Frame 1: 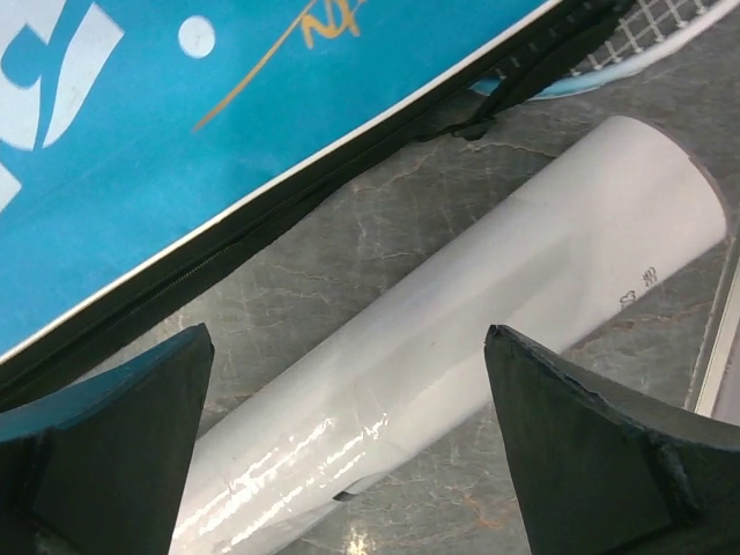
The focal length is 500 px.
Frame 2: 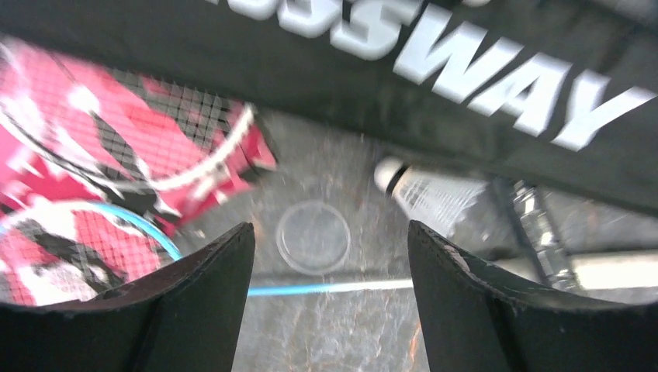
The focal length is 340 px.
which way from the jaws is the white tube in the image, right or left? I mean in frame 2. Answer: right
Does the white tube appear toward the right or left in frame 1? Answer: right
